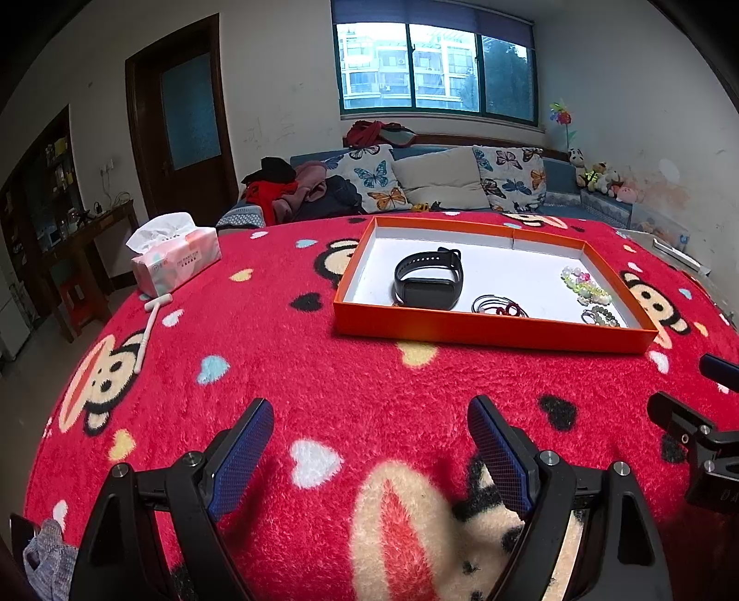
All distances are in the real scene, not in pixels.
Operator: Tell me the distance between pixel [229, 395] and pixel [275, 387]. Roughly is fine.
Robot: 4 cm.
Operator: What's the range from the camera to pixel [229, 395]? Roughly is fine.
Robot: 18 cm.
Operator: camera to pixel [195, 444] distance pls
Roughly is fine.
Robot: 15 cm.
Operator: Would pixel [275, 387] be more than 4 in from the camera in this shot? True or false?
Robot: True.
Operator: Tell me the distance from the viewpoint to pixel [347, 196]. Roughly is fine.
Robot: 135 cm.
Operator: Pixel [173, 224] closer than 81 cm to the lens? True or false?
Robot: True.
